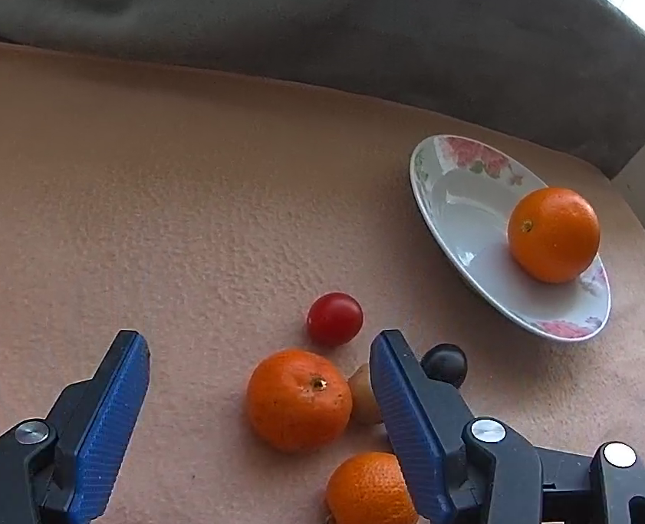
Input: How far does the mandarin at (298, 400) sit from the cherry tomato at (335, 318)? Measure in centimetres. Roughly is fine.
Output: ~5 cm
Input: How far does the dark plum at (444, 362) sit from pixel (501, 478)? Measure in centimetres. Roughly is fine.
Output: ~15 cm
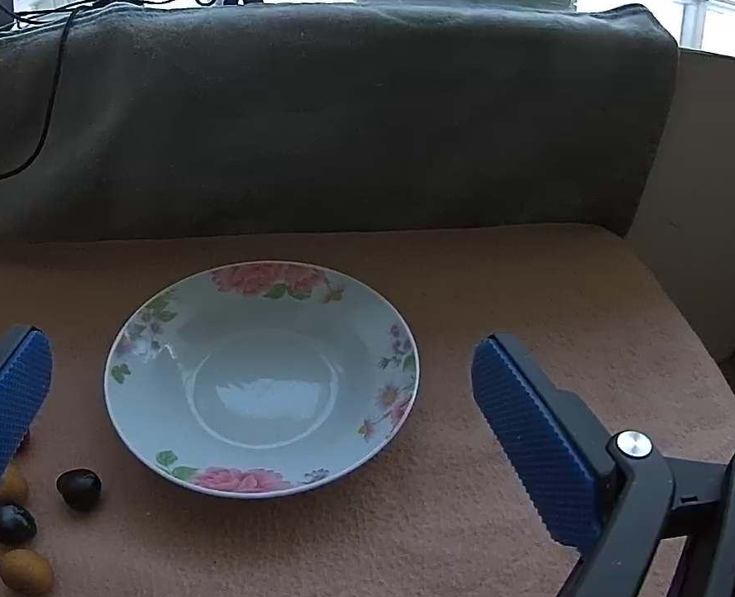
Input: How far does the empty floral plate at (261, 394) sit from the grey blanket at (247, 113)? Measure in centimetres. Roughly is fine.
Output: ~19 cm
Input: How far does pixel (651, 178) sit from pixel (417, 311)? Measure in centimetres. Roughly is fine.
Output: ~27 cm
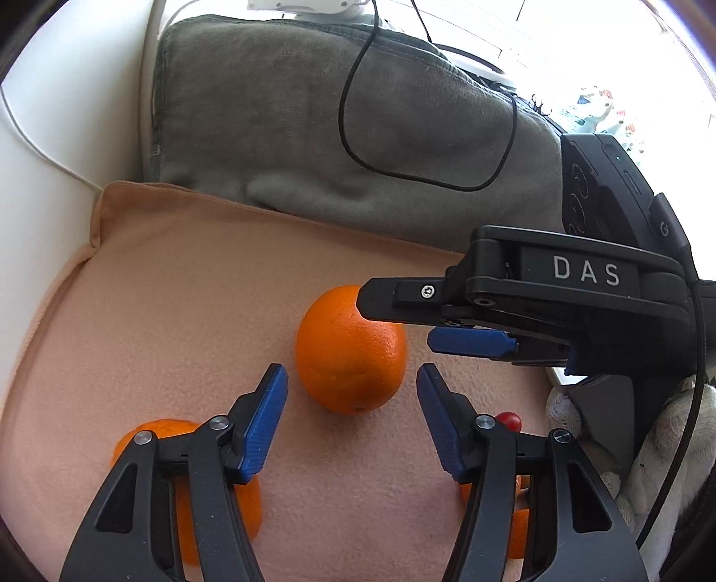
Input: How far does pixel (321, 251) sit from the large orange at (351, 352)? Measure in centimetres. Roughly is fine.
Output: ~14 cm
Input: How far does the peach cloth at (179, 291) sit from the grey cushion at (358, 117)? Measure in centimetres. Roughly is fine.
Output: ~19 cm
